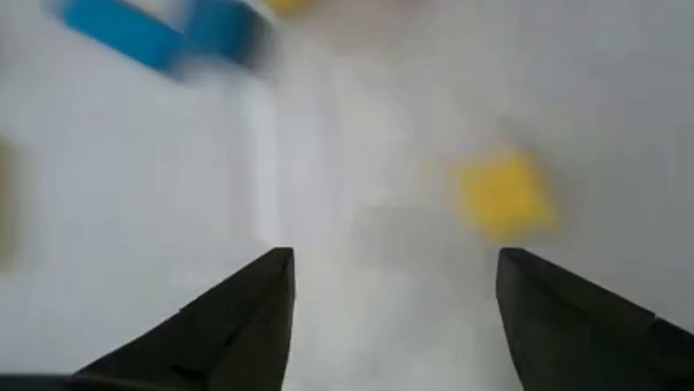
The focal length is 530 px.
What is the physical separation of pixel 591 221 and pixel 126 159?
237 millimetres

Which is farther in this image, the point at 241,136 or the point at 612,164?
the point at 241,136

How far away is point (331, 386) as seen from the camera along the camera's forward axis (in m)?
0.264

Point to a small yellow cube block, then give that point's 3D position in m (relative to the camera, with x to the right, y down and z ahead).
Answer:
(506, 192), at (0.064, -0.001, 0.216)

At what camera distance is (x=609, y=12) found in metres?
0.238

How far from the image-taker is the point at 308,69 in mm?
265

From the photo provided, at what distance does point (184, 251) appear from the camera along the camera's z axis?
0.279 metres

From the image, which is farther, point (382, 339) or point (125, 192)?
point (125, 192)

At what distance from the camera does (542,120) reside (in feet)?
0.800

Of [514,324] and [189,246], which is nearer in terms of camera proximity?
[514,324]

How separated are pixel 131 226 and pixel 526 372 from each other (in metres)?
0.242

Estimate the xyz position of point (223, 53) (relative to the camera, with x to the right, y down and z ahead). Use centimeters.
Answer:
(-5.8, -6.6, 24.3)

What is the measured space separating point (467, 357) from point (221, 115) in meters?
0.171

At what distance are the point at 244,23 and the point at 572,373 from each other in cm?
22.0

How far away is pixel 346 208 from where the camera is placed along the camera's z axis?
0.858 feet

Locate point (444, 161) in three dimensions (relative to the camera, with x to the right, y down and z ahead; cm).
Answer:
(4.6, -1.6, 25.2)

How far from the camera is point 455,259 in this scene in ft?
0.827

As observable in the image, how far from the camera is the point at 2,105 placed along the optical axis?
30.1 centimetres
